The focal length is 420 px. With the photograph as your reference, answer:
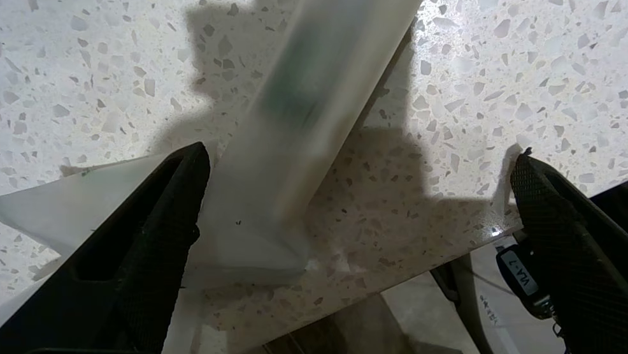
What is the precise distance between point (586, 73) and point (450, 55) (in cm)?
4.1

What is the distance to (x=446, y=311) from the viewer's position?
1215mm

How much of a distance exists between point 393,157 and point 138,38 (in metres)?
0.086

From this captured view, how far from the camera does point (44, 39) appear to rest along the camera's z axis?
13.0cm

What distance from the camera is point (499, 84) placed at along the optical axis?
0.123 metres

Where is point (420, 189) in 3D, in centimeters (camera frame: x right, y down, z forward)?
(3.5, 0.4, 13.5)

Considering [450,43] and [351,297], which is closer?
[450,43]

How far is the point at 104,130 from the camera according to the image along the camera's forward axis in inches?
5.40

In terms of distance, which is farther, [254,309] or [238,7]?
[254,309]

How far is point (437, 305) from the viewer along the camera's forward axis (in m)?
1.214

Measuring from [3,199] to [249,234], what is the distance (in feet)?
0.284

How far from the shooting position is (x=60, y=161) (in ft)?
0.465

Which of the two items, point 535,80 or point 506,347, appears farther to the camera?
point 506,347

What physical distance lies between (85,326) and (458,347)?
1.357 meters

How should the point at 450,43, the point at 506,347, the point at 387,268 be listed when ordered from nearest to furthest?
the point at 450,43 < the point at 387,268 < the point at 506,347

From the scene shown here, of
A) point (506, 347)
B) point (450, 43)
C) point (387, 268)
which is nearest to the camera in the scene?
point (450, 43)

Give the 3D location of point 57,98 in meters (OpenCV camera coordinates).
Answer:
(-0.082, -0.025, 0.135)

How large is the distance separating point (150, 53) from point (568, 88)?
0.126 metres

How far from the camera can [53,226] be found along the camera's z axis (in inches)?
5.96

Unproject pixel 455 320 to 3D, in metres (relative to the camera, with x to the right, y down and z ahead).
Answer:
(0.424, 0.429, 1.215)

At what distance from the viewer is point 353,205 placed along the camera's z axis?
13.8cm

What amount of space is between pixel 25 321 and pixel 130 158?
0.072 m

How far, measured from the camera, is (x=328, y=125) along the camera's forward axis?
13.1 centimetres
